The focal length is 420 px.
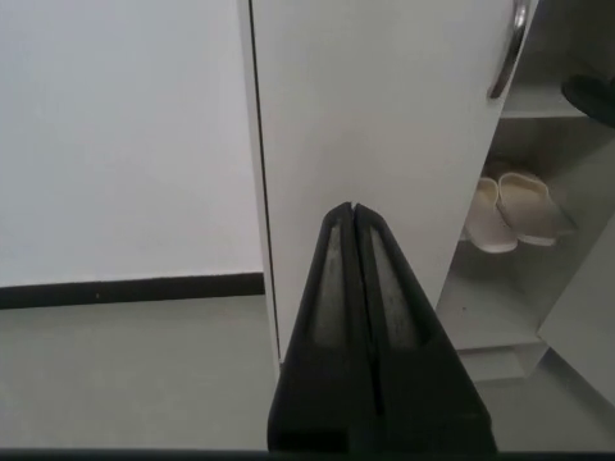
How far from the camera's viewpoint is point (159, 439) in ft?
2.38

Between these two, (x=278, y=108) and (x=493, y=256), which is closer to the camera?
(x=278, y=108)

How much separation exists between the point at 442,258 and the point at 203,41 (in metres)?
0.44

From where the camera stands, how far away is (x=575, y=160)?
2.062ft

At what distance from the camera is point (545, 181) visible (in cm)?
70.7

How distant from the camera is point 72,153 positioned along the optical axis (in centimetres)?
68.6

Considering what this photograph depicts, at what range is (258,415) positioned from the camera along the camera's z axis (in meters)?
0.76

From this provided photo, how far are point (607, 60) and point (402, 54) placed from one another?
1.301 feet

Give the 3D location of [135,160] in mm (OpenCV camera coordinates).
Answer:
(-284, -115, 705)

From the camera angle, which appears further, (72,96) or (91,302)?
(91,302)

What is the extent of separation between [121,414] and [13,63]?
59.0cm

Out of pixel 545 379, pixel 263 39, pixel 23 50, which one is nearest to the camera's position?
pixel 263 39

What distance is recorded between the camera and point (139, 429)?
742 mm

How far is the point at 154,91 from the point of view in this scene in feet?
2.07

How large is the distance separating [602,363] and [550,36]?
0.50 meters

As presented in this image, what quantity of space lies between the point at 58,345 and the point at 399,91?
2.733 feet

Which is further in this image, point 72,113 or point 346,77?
point 72,113

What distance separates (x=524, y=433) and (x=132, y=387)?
72.9 centimetres

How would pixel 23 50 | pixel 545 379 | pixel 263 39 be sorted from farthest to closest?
pixel 545 379, pixel 23 50, pixel 263 39

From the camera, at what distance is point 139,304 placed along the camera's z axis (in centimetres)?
92.1

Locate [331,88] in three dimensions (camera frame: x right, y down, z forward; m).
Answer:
(0.021, -0.124, 0.369)

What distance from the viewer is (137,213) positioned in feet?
2.54

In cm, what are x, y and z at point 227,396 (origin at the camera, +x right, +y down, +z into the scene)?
(-14.8, 30.8, 78.2)
